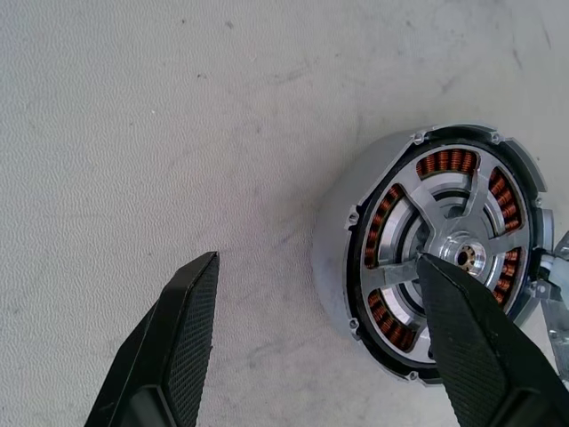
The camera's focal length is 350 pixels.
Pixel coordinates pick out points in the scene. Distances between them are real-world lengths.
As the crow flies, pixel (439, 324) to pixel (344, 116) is eight centimetres.
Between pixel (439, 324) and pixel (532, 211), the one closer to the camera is pixel (439, 324).
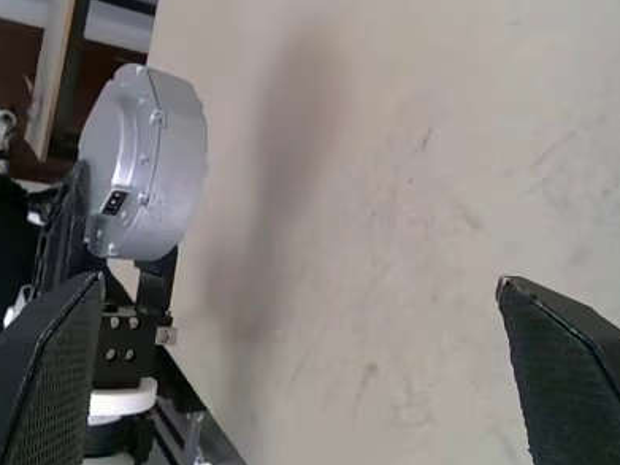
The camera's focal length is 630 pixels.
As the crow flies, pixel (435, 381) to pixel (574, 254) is six centimetres.
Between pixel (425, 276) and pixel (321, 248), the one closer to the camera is pixel (425, 276).
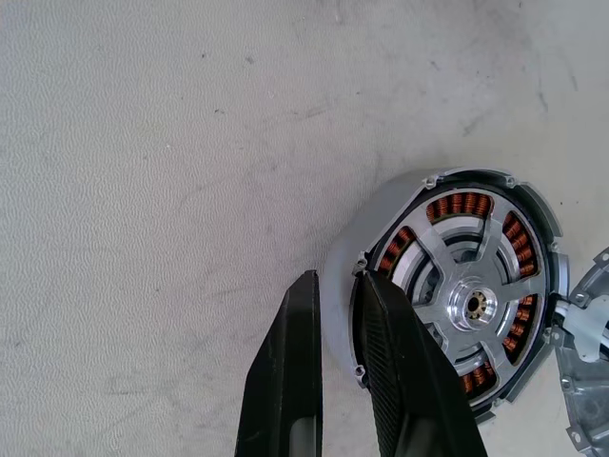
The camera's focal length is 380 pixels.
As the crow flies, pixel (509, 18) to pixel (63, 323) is twenty centimetres.
